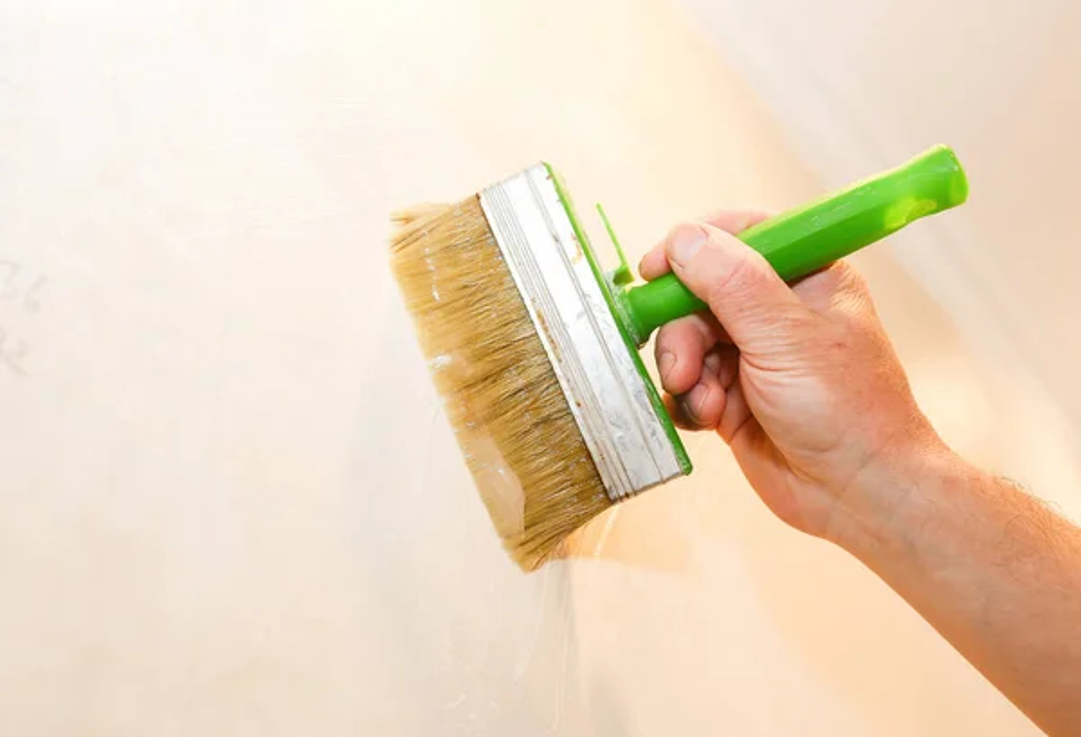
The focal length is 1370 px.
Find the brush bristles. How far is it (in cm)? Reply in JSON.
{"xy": [496, 381], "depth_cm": 54.5}
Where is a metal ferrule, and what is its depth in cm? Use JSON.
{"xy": [581, 334], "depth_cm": 52.3}
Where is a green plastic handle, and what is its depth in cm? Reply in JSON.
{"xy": [818, 233], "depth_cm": 52.2}
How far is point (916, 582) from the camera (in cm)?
55.8
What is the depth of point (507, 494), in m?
0.543
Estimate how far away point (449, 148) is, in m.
0.622
